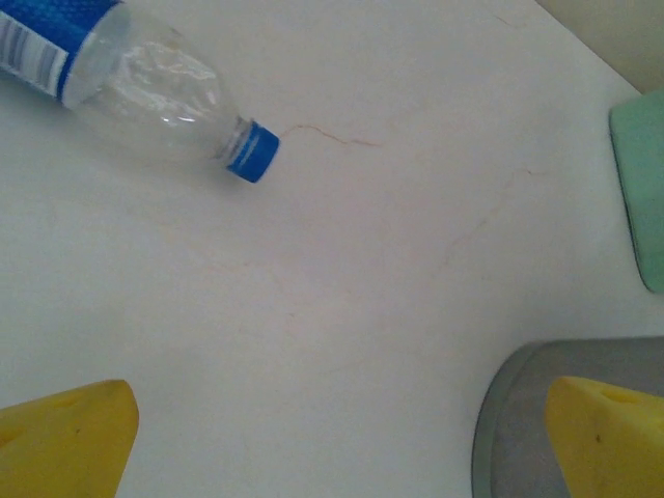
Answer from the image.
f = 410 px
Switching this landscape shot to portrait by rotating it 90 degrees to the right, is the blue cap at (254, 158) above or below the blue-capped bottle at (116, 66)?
below
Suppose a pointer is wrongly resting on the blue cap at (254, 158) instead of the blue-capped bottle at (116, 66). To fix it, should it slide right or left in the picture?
left
